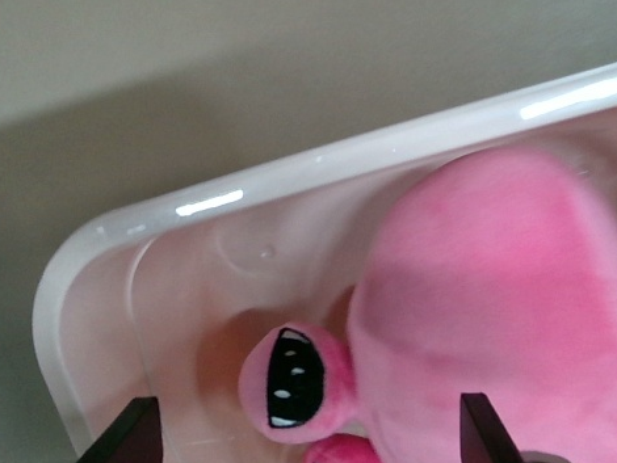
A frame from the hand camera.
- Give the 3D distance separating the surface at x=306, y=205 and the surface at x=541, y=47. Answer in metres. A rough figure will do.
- 0.17 metres
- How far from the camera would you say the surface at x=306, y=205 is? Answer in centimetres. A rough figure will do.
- 33 centimetres
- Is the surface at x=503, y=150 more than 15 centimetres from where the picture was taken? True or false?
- true
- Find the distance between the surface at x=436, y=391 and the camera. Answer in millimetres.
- 220 millimetres
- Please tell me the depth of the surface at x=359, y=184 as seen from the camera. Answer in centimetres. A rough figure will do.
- 32 centimetres
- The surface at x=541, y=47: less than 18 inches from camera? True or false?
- true
